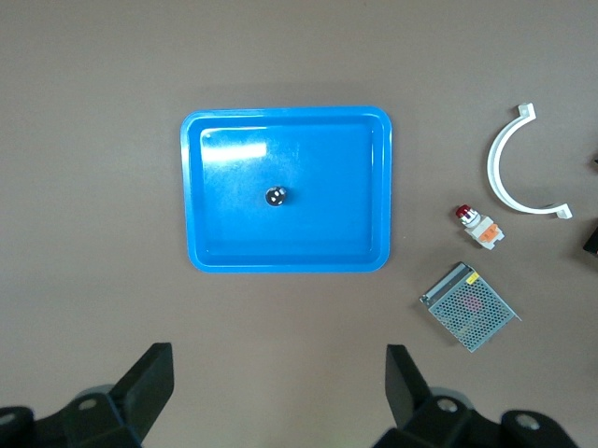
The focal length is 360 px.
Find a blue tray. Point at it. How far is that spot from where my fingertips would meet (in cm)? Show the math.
Where the fingertips would meet: pixel (279, 364), depth ≈ 16.4 cm
Blue tray: pixel (324, 154), depth ≈ 59.8 cm
Forward = object depth - fingertip depth = 59.8 - 16.4 = 43.4 cm
Right of the fingertips ≈ 4.8 cm
Down from the fingertips ≈ -18.4 cm
Distance = √(forward² + right² + down²) = √(43.4² + 4.8² + (-18.4)²) = 47.4 cm
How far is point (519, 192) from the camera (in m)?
0.60
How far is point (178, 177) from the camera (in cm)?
61.0
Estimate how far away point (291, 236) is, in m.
0.62
